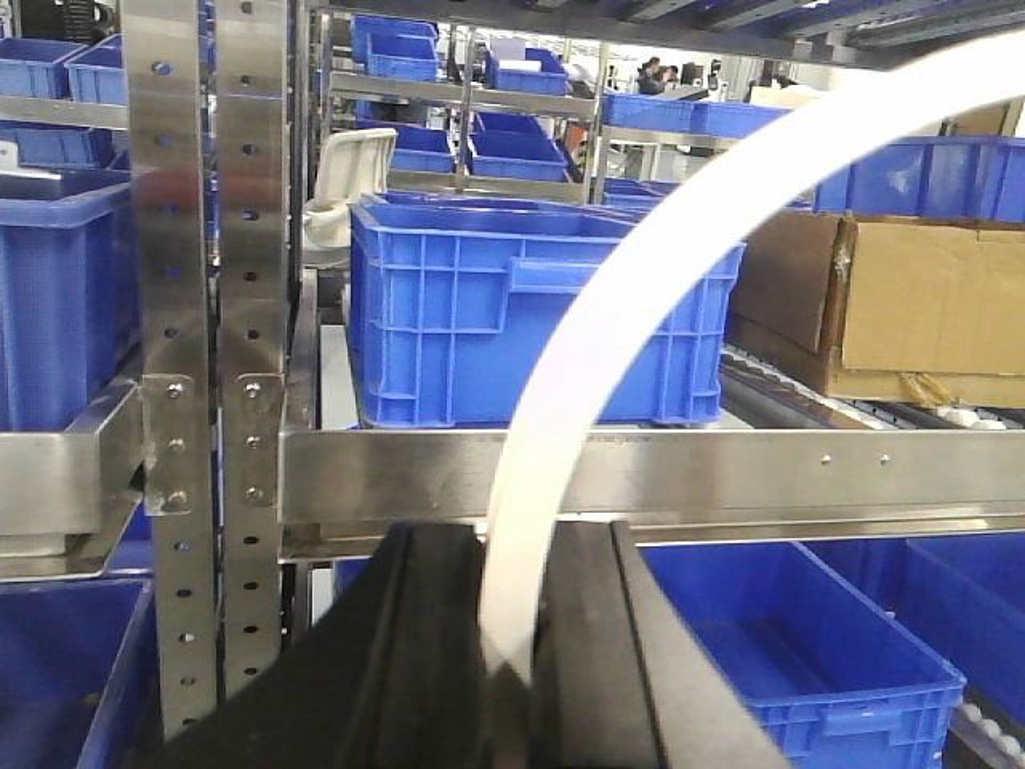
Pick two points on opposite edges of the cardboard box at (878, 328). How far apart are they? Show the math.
Real span ≈ 19.9 cm
Endpoints: (875, 398), (885, 218)
Span in pixels = √((885 − 875)² + (398 − 218)²) = 180 px
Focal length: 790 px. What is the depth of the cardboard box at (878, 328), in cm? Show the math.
Distance from the camera = focal length × real span ÷ span in pixels = 790 × 19.9 ÷ 180 = 87.3 cm
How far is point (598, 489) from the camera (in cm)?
68.5
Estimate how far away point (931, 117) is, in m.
0.085
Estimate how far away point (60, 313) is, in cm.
56.7
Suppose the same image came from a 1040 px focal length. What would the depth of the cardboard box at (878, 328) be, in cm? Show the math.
Distance from the camera = focal length × real span ÷ span in pixels = 1040 × 19.9 ÷ 180 = 115.0 cm
